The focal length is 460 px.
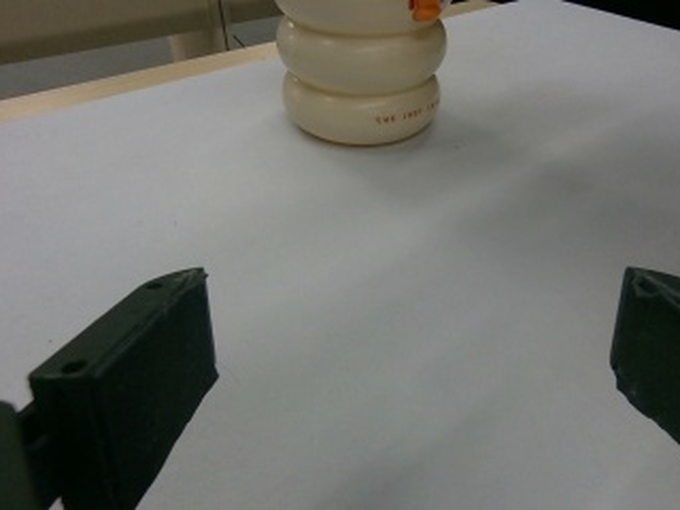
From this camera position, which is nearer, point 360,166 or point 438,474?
point 438,474

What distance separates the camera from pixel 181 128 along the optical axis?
1.028ft

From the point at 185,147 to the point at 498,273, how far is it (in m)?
0.204

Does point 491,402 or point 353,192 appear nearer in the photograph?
point 491,402

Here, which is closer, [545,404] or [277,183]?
[545,404]

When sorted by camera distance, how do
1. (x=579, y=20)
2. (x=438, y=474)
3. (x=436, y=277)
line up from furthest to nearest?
1. (x=579, y=20)
2. (x=436, y=277)
3. (x=438, y=474)

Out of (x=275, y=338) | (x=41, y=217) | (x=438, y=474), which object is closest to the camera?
(x=438, y=474)

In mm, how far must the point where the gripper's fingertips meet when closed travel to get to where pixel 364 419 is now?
68

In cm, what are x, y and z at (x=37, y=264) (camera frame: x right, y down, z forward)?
(-13.7, 0.4, 22.0)

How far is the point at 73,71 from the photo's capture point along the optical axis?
1.434m

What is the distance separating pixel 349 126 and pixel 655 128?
22.0 centimetres

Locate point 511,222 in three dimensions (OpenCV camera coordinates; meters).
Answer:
(0.090, -0.017, 0.236)

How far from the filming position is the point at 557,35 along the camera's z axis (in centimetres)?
45.3

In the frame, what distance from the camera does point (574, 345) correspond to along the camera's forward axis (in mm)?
177

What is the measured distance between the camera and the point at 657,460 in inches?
5.60

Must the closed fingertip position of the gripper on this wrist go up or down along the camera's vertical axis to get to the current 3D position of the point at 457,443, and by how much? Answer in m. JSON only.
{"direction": "down", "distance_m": 0.055}

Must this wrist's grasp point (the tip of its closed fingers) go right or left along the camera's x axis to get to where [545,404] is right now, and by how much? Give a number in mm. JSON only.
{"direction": "right", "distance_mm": 55}

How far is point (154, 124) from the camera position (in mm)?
318

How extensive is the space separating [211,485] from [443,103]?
295mm

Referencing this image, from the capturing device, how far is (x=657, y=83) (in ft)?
1.182

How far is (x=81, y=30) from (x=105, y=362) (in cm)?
164.0

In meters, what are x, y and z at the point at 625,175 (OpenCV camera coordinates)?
(0.174, -0.049, 0.266)

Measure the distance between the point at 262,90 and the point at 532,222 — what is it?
0.230 meters

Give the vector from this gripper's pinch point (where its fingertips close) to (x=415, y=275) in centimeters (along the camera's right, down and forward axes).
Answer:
(1.6, 0.2, 9.6)

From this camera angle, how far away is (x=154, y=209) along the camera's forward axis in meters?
0.249

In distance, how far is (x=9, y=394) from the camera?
0.562 ft

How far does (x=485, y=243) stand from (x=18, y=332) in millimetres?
205
